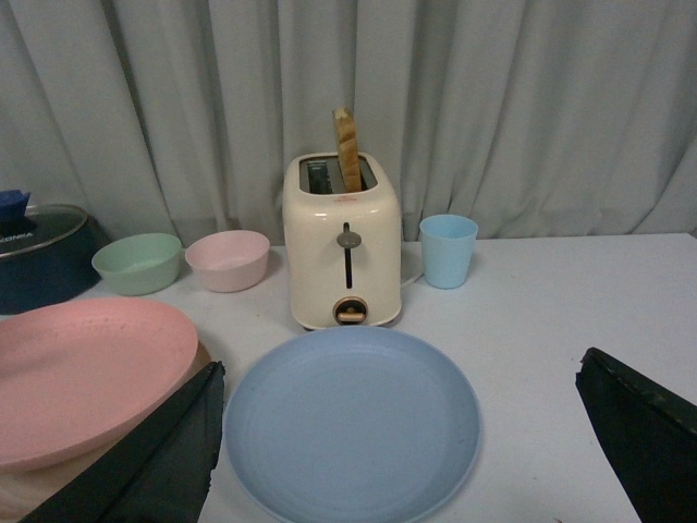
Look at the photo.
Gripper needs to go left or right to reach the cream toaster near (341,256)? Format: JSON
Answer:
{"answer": "left"}
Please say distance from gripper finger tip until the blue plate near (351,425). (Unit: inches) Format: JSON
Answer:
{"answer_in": 12.6}
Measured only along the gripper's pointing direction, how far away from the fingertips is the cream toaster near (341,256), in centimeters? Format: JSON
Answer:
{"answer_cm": 32.1}
